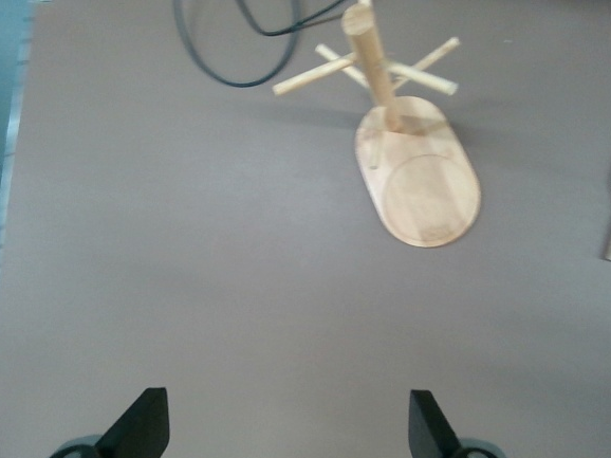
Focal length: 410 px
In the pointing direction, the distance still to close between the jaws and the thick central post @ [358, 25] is 167 millimetres.
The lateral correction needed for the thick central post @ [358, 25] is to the right.
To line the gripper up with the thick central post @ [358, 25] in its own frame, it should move 44 millimetres right and 226 millimetres up.
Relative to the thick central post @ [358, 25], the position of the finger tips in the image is lower.
